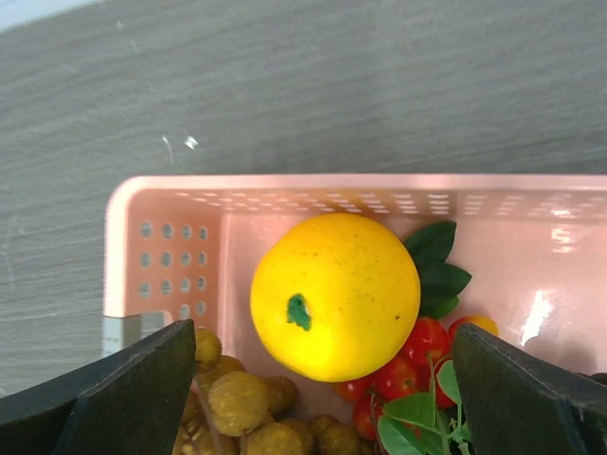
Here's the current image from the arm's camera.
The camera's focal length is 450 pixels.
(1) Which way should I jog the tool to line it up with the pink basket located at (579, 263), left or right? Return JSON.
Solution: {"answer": "right"}
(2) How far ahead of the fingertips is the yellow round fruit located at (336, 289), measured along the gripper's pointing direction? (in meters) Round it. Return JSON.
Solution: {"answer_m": 0.03}
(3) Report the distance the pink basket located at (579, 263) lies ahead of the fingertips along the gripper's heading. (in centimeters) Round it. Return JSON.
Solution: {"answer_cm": 7}
